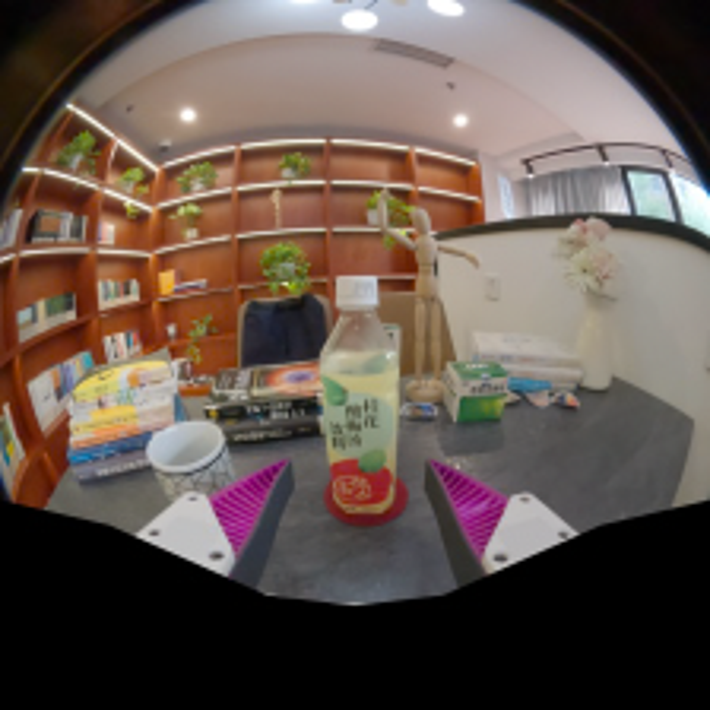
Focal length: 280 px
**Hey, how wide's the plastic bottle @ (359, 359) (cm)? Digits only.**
5.1

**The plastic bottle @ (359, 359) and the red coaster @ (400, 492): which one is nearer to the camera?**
plastic bottle

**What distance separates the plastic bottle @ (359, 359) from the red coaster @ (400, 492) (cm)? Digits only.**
16.7

